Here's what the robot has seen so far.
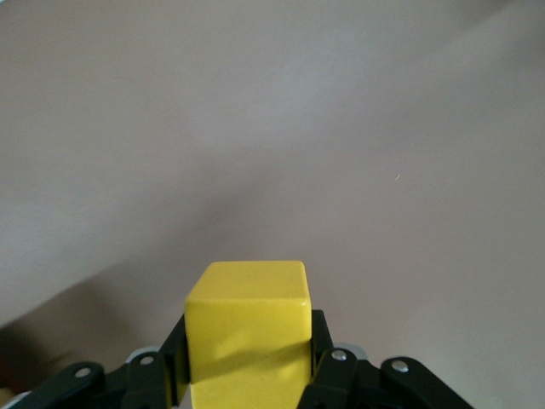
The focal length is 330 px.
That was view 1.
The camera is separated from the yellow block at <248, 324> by 12.7 cm.
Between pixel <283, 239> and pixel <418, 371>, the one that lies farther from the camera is pixel <283, 239>.
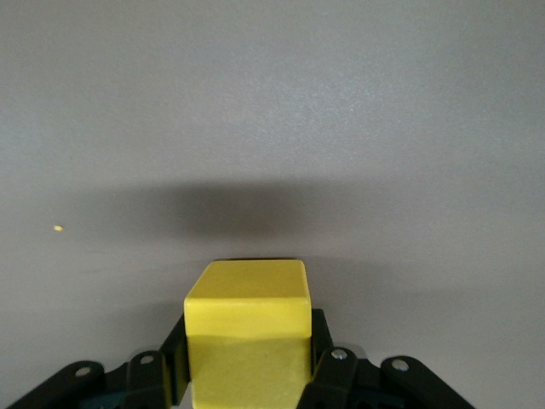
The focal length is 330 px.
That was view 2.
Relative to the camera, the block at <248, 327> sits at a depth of 12.8 cm.
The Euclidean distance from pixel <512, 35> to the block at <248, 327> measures 18.8 cm.
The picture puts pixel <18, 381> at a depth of 18.9 cm.
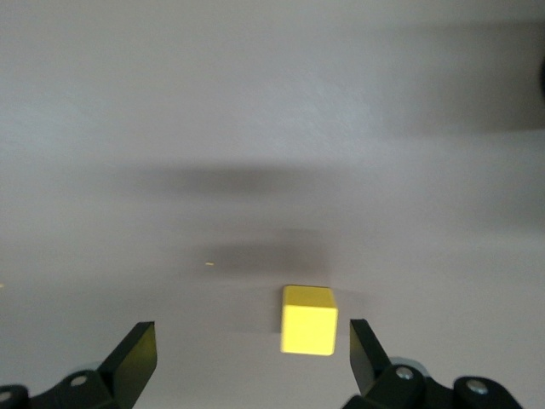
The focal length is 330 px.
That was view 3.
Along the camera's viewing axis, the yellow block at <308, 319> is 31.3 cm out.
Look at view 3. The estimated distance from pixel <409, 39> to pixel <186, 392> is 45.1 cm.
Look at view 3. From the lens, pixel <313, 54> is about 31.8 cm away.
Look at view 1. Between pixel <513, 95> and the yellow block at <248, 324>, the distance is 53.1 cm.
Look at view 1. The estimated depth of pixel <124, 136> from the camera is 45.0 cm.
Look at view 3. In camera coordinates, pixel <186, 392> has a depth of 38.7 cm.
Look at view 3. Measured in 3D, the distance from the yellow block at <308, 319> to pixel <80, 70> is 33.5 cm.
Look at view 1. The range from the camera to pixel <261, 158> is 46.8 cm.
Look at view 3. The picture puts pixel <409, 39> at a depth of 31.2 cm.
